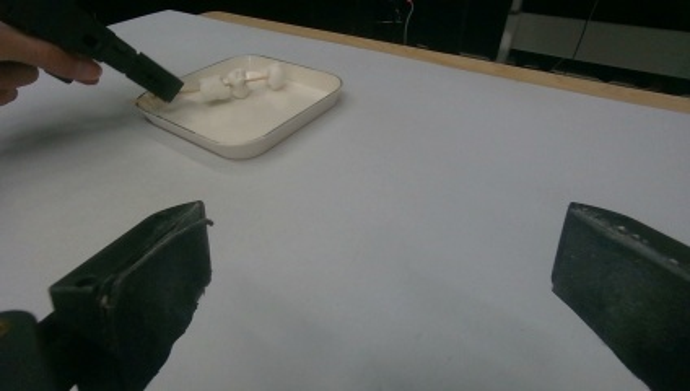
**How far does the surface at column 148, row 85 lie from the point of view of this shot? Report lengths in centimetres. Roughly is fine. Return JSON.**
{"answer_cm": 29}

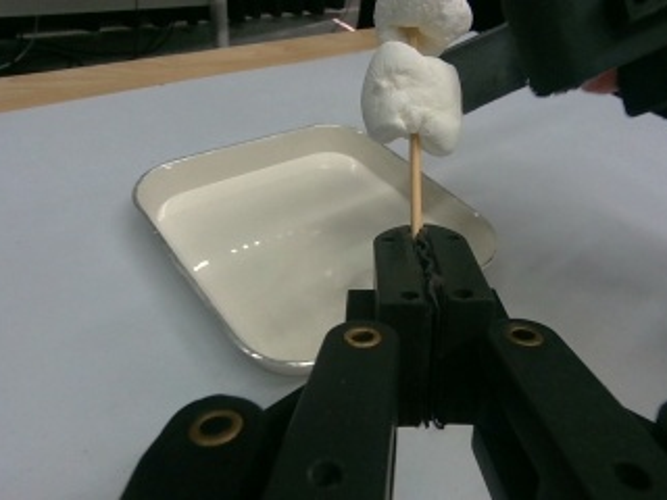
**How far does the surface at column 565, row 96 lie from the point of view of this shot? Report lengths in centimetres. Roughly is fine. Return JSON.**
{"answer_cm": 44}

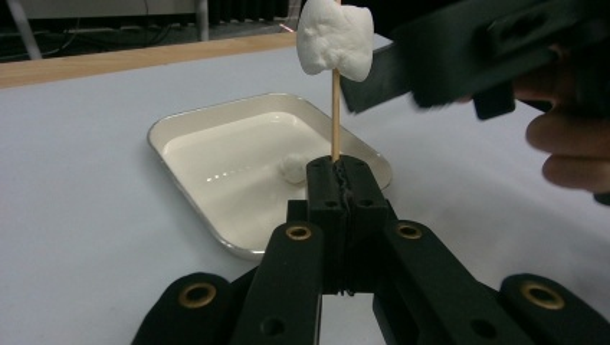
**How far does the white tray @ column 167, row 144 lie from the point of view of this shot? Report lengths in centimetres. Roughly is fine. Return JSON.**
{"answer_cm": 25}

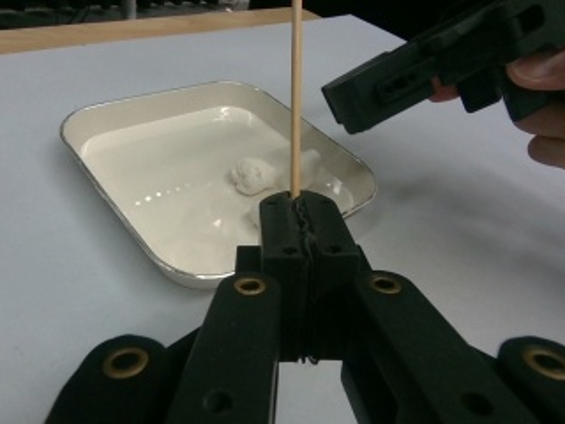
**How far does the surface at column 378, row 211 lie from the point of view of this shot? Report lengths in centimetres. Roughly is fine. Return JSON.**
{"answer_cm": 25}

